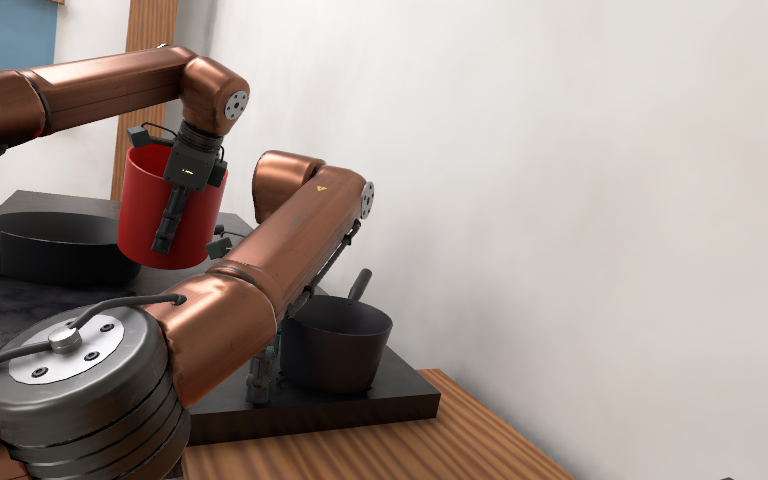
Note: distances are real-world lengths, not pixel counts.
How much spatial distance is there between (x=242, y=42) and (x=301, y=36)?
1.013m

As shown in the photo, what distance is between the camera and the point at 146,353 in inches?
11.74

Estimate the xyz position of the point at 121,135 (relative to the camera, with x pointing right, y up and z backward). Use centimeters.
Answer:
(-174.6, 69.5, -330.4)

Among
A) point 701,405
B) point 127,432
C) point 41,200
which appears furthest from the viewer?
point 41,200

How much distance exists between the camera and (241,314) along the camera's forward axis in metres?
0.366

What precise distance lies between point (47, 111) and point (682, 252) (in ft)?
2.411

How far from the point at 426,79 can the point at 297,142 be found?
2.636ft

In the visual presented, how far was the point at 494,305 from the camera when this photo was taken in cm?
84.6

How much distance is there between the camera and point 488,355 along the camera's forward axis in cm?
84.8

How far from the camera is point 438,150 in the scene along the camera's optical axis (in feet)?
3.366

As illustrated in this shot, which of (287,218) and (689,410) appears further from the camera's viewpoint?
(689,410)

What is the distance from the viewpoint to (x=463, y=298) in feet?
3.009

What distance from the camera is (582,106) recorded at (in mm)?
724

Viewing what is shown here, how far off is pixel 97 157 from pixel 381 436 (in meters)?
3.647

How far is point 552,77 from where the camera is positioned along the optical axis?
2.551 feet

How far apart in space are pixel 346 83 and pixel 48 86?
3.254ft

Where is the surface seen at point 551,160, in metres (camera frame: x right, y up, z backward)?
(0.258, 0.122, -0.765)

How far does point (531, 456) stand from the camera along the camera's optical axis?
67.9cm

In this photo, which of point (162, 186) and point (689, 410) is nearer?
point (689, 410)

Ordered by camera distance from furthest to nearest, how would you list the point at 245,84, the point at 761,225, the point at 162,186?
the point at 162,186 > the point at 245,84 > the point at 761,225

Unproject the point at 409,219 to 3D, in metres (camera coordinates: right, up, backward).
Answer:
(0.056, 0.045, -1.099)

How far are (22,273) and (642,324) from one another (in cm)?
94.8

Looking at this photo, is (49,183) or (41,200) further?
(49,183)
